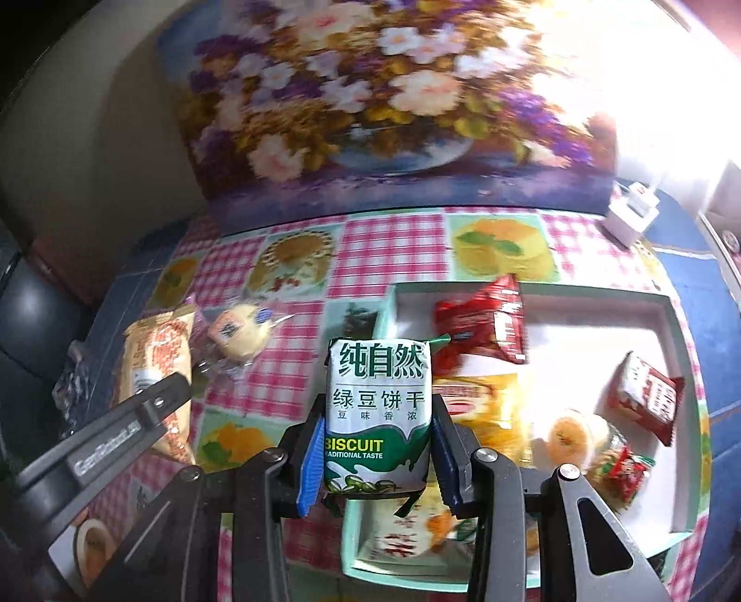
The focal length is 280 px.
Q: Which half of the picture would contain the part of the tray seen at (582, 331), left or right, after a flip that keeps the top and bottom edges where they are?
A: Left.
Q: To slip past the yellow packet seen at (155, 348) without contact, should the gripper travel along the left or right part of the frame?
A: Right.
Q: If the green-and-white biscuit packet seen at (379, 383) were mistakenly moved to exactly where the yellow packet seen at (155, 348) is, would it shift to the right or left?
A: Left.
